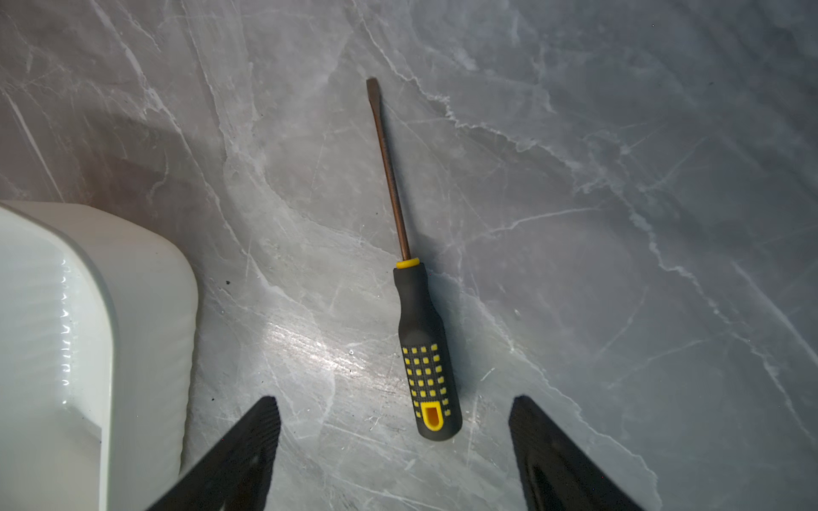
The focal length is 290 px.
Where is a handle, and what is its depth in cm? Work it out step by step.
Pixel: (425, 345)
Endpoints: (401, 355), (447, 345)
Span in the image = √((447 − 401)² + (355 − 345)²) = 47 px
Real span ≈ 2.5 cm
Depth = focal length × real span ÷ span in the image = 290 × 2.5 ÷ 47 = 15.4 cm
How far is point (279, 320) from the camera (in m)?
0.202
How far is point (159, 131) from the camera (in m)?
0.204
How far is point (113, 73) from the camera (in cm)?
20.6
